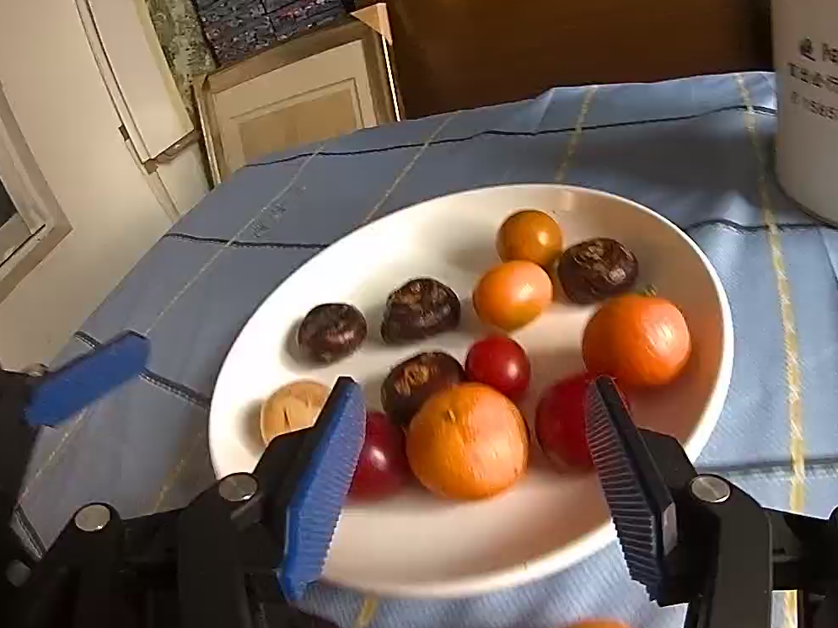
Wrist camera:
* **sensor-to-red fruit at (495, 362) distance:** 22.3 centimetres
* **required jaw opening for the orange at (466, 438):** 4.5 centimetres
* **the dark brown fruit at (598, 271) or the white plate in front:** the white plate
